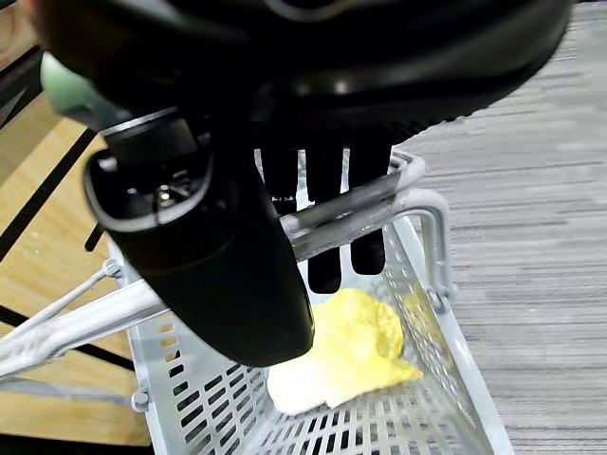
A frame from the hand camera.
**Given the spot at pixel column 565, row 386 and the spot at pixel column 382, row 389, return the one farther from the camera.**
the spot at pixel column 565, row 386

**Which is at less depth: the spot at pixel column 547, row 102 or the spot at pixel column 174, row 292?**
the spot at pixel column 174, row 292

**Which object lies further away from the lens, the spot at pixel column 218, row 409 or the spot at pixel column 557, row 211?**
the spot at pixel column 557, row 211

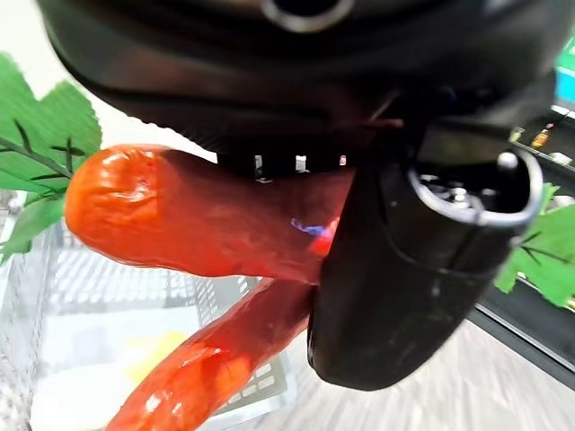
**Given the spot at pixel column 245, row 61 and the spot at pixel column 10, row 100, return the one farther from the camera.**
the spot at pixel column 10, row 100

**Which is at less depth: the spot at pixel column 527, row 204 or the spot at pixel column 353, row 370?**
the spot at pixel column 527, row 204

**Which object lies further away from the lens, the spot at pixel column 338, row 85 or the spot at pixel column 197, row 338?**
the spot at pixel column 197, row 338

